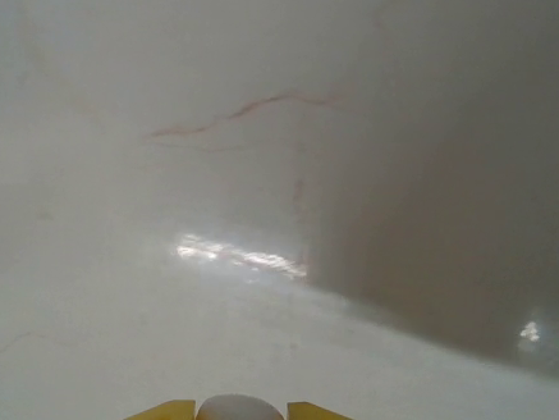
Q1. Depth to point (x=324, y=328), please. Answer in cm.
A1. 11.5cm.

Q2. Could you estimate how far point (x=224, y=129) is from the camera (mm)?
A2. It's roughly 108mm from the lens.

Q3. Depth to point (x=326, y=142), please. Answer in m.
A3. Looks like 0.101m.

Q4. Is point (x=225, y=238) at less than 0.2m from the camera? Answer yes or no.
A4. Yes.

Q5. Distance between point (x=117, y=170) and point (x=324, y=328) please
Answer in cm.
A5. It's about 6.3cm.

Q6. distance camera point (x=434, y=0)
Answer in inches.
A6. Approximately 3.4in.

